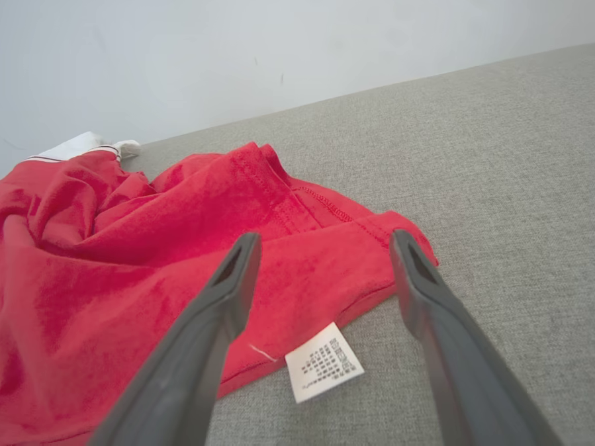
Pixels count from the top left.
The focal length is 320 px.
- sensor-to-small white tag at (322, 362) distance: 13.6 cm
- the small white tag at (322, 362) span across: 2.9 cm
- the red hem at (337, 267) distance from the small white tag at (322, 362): 4.7 cm
